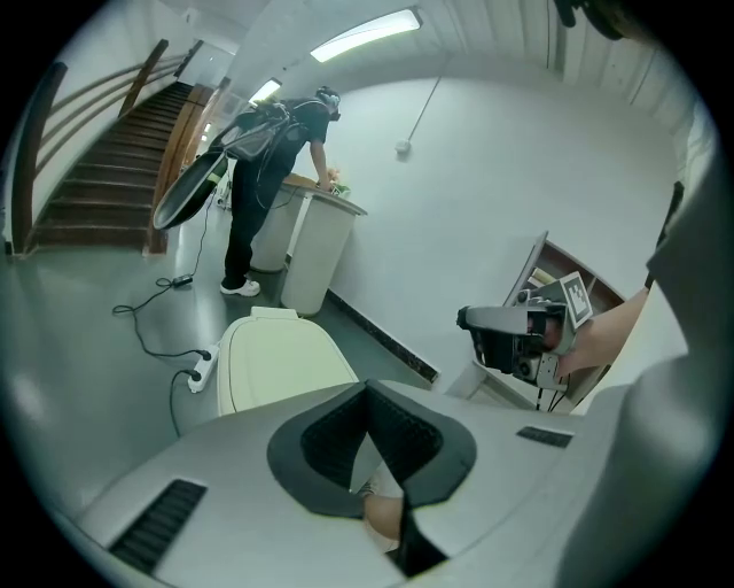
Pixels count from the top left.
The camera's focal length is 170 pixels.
Of the spot at pixel (353, 281) and the spot at pixel (243, 227), nearest the camera position is the spot at pixel (243, 227).
Along the camera's viewing axis, the spot at pixel (424, 323) is 1.1 m out.
For the spot at pixel (282, 201) versus the spot at pixel (513, 310), the deeper object is the spot at pixel (282, 201).
The spot at pixel (301, 199) appears at a camera distance of 1.3 m.
In this image, the depth of the spot at pixel (272, 284) is roughly 1.3 m.
The 3D distance between the spot at pixel (513, 310) and the spot at pixel (301, 199) comes to 1.6 m.
